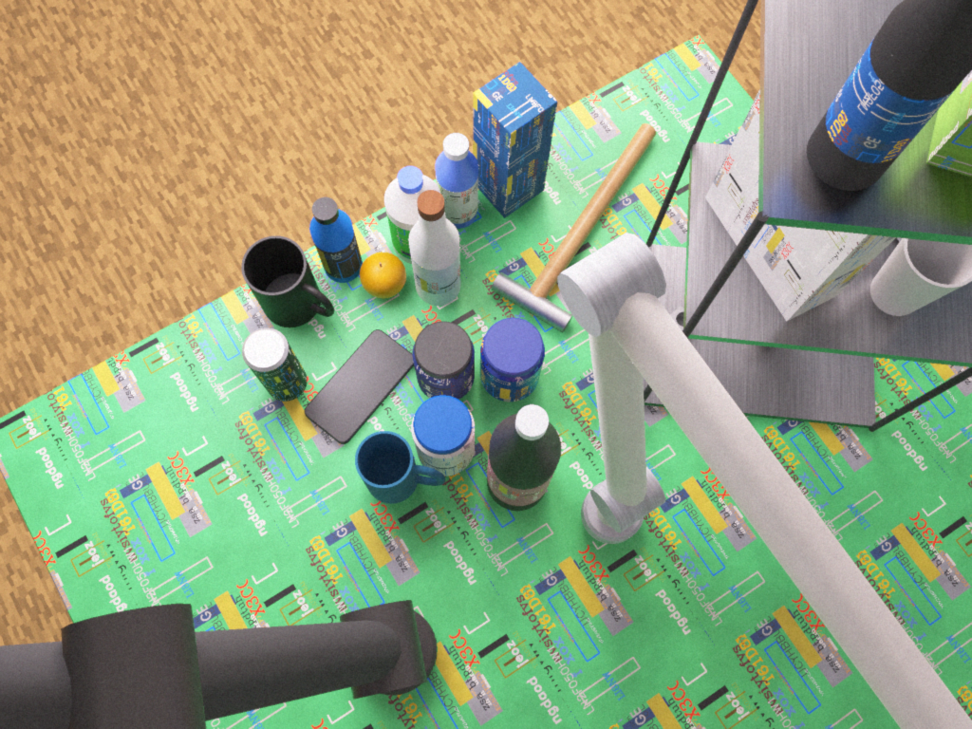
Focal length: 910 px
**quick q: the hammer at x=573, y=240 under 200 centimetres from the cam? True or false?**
true

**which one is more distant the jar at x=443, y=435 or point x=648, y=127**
point x=648, y=127

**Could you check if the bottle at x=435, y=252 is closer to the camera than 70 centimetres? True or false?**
false

